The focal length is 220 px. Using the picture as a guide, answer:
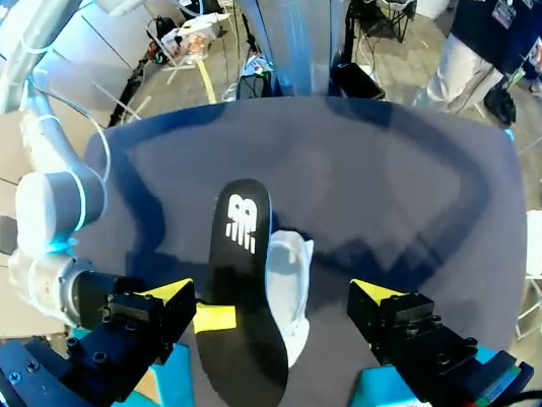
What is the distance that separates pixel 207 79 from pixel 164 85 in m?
0.52

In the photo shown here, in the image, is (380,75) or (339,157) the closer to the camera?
(339,157)

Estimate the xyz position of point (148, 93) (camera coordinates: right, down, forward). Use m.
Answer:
(-1.247, -1.110, 1.718)

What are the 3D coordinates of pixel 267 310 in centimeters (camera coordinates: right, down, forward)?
(-0.3, 9.8, 18.1)

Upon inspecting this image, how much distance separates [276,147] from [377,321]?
0.45 meters

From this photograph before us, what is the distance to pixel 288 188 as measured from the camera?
1.482ft

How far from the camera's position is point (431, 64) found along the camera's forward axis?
1223 millimetres

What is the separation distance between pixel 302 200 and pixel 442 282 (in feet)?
1.24

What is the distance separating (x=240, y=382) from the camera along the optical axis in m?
0.16

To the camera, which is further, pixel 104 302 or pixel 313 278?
pixel 313 278

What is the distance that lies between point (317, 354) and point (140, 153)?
2.336ft

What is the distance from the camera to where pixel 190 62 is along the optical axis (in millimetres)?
1682

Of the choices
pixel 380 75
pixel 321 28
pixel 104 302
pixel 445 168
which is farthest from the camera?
pixel 380 75

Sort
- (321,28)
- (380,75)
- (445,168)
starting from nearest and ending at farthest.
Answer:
(445,168) → (321,28) → (380,75)

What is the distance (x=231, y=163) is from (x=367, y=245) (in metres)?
0.35

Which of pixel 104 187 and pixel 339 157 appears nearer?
pixel 104 187

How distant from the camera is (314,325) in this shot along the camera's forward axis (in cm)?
38.1

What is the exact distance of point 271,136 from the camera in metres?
0.49

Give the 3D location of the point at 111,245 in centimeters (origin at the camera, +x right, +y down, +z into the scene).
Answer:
(-48.9, 12.8, 51.5)

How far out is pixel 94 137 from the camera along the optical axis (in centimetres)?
65.3

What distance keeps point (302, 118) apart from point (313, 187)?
0.17 m

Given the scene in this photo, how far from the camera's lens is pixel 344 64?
966 mm

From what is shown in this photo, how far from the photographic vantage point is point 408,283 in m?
0.36
